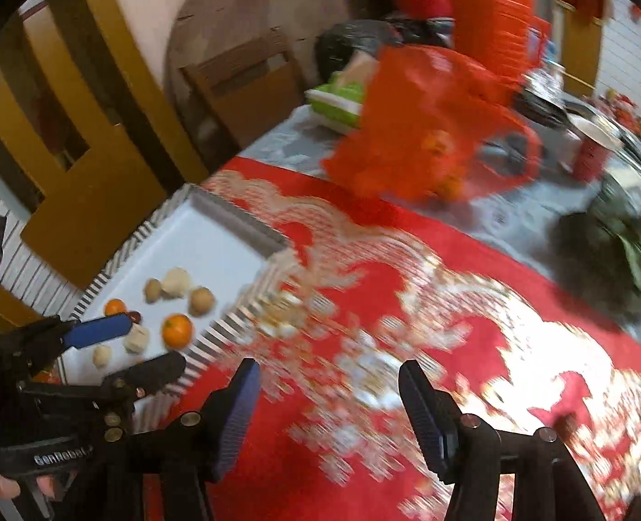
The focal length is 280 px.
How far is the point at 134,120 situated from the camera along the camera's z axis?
0.59 metres

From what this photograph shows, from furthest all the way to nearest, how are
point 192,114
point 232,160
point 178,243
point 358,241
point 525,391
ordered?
1. point 192,114
2. point 232,160
3. point 178,243
4. point 358,241
5. point 525,391

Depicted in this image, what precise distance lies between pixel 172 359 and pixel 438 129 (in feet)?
0.78

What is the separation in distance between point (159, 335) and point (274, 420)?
16.3 centimetres

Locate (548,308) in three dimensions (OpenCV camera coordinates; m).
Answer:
(0.212, 0.038, 0.193)

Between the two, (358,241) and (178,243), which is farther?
(178,243)

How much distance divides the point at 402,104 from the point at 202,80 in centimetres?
65.0

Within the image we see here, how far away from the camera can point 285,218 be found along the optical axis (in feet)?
1.05

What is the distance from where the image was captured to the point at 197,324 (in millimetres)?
260

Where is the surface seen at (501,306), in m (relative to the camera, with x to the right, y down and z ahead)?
(0.160, 0.037, 0.207)

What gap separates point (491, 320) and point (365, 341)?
11.2 cm

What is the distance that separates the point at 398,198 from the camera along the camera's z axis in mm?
309

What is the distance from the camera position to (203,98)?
62.4cm

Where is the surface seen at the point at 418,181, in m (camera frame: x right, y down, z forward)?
(0.081, -0.068, 0.218)

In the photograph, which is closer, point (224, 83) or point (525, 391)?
point (525, 391)

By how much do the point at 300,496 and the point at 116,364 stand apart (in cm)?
25.6

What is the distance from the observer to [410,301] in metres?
0.23

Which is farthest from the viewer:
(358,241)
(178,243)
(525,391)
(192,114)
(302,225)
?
(192,114)

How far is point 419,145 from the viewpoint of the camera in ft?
0.66

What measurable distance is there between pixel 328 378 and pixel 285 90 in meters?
0.90

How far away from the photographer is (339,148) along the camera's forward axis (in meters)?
0.30

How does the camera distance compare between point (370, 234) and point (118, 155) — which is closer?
point (370, 234)

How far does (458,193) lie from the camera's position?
273 mm
